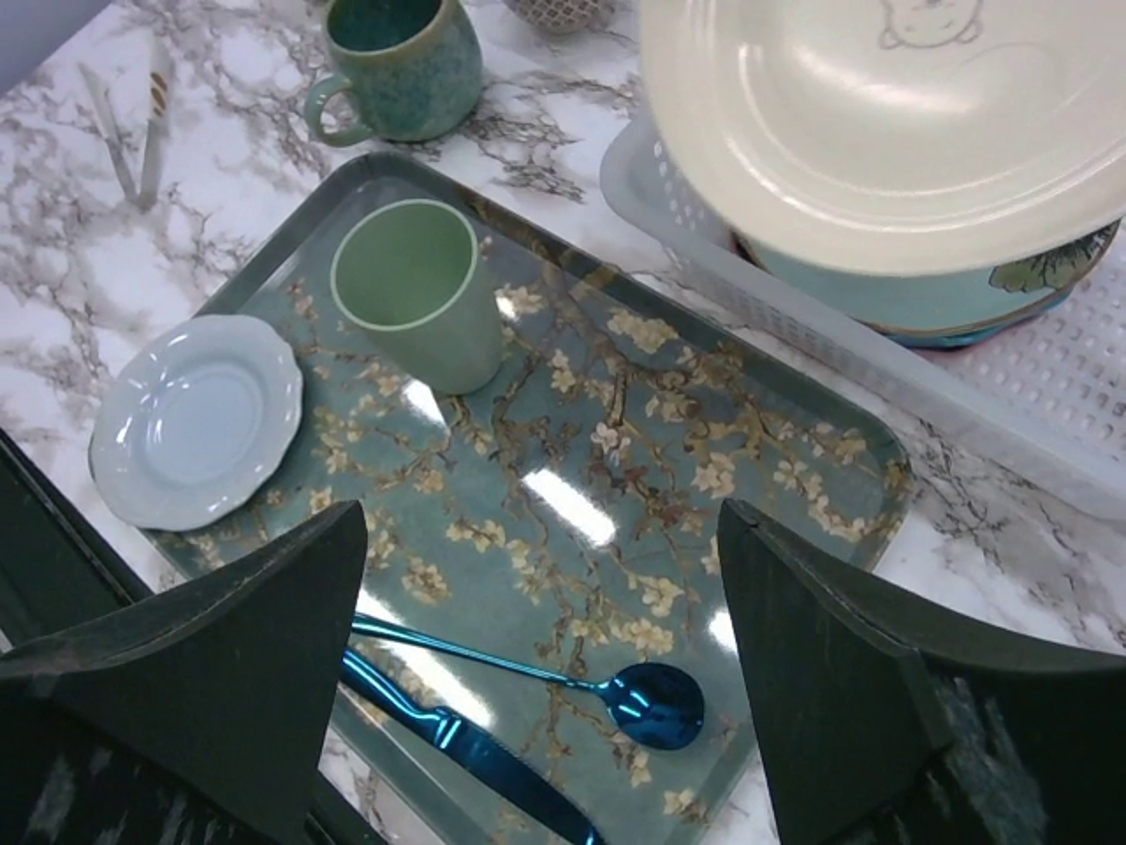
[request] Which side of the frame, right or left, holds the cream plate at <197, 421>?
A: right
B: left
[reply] B
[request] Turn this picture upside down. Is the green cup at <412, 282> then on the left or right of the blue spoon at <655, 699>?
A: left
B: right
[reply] B
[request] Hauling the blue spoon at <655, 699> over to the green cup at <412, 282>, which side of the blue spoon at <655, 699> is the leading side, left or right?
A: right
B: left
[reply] B
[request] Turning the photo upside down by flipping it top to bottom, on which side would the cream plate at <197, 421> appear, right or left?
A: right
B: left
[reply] B
